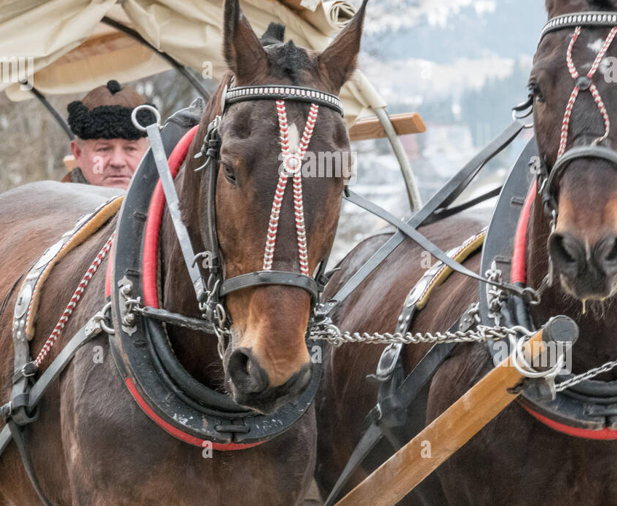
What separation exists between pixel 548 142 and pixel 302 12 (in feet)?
6.47

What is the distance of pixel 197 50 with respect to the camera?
4.79 m

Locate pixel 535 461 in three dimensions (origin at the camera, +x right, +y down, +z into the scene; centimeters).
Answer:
(63, 58, 312)

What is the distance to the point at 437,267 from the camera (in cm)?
395

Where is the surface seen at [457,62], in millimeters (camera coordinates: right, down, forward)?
(3457, -4428, 25823)

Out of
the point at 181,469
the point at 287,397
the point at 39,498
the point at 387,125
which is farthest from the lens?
the point at 387,125

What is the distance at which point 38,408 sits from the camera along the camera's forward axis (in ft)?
11.2

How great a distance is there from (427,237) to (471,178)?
0.37 m

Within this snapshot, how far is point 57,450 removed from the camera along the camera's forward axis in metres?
3.37

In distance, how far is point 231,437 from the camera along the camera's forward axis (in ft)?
9.56

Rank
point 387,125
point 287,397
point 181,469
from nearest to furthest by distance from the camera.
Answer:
point 287,397 → point 181,469 → point 387,125

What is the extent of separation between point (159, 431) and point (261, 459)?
29 cm

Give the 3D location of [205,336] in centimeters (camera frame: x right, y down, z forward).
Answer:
(-27, 22, 298)

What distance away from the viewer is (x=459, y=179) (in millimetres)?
4190

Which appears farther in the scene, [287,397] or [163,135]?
[163,135]

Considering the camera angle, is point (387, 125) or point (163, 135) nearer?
point (163, 135)

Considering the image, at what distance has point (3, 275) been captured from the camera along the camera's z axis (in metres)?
4.14

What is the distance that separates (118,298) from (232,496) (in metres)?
0.61

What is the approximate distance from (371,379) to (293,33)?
1634 millimetres

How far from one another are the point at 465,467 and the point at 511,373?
615 mm

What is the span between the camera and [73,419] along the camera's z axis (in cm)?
314

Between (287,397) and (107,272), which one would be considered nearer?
(287,397)

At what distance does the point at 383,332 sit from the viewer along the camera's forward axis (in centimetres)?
408
